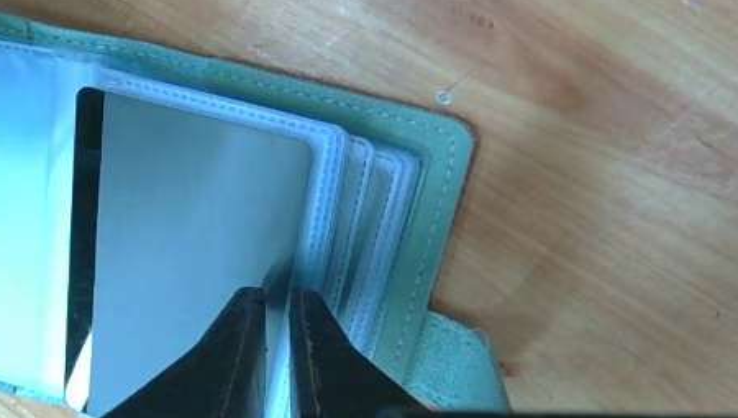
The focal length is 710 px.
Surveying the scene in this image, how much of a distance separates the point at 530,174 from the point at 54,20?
113mm

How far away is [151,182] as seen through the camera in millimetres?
152

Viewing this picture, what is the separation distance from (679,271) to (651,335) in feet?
0.047

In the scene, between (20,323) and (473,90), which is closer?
(473,90)

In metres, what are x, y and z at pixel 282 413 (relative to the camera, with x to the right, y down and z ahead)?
(-0.021, 0.049, 0.165)

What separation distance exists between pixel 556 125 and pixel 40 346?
13.8 cm

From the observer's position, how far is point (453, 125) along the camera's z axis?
5.65 inches

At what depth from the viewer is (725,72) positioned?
131mm

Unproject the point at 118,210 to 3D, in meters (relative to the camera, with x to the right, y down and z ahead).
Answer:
(-0.058, 0.000, 0.156)

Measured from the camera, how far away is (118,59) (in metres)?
0.154

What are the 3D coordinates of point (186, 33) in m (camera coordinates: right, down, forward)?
(-0.041, -0.039, 0.152)

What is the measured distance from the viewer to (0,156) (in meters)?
0.159

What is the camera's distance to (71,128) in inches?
5.99

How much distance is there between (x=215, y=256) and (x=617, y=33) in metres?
0.091

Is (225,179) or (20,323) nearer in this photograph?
(225,179)

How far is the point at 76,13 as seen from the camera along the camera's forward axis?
15.7 cm

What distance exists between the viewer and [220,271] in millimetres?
156

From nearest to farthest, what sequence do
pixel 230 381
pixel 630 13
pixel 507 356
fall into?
1. pixel 230 381
2. pixel 630 13
3. pixel 507 356

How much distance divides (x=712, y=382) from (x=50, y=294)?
15.0cm

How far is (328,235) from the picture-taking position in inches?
5.87

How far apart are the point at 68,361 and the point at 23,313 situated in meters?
0.017

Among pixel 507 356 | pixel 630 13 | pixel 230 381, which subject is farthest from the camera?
pixel 507 356

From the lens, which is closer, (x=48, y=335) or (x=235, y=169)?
(x=235, y=169)
